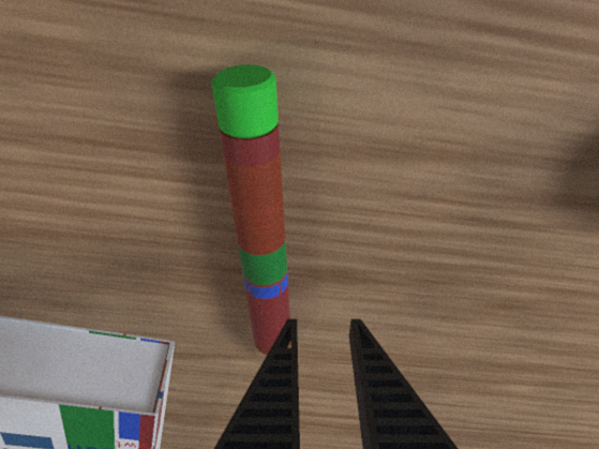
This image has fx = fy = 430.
Q: Tell me how far into the scene the book at x=26, y=412 sits, measured from the camera. In cm, please.
A: around 17.1 cm
Q: What distance separates the spot at pixel x=61, y=88 from the camera, in cm?
A: around 11.9 cm
Q: Which of the two, the spot at pixel x=392, y=275 or the marker at x=255, y=192, is further from the camera?
A: the spot at pixel x=392, y=275
Q: camera to the spot at pixel x=215, y=295 distance pls
In cm, please.
A: around 17.9 cm
